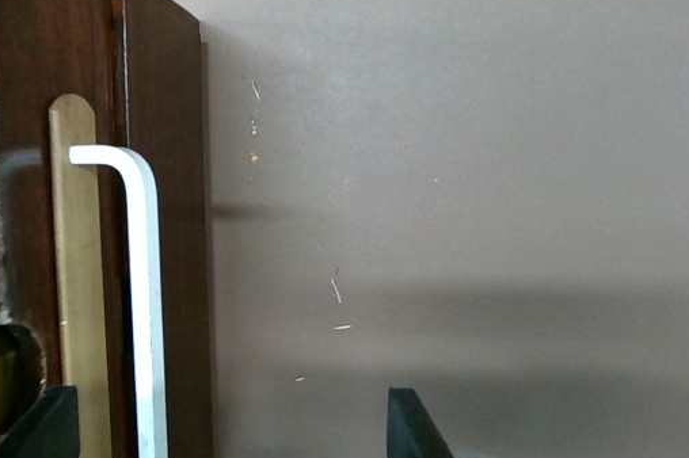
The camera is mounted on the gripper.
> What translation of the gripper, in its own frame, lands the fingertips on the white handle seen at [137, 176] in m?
Left 0.039m / up 0.069m / forward 0.043m
